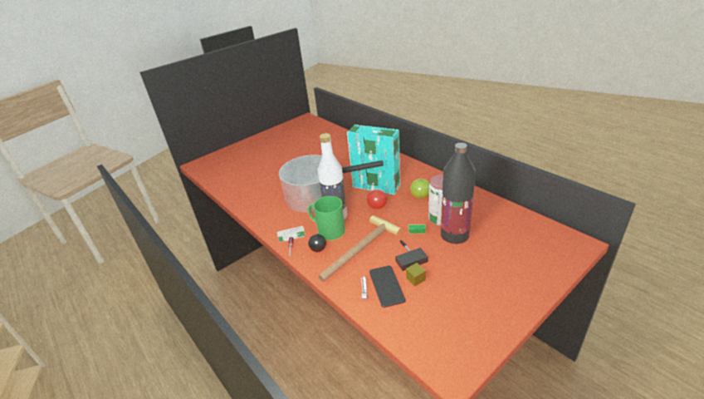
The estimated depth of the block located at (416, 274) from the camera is 1.1 meters.
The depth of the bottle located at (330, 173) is 1.3 meters.
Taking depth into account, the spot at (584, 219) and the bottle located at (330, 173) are 0.8 meters apart.
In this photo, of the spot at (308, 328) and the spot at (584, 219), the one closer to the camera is the spot at (584, 219).
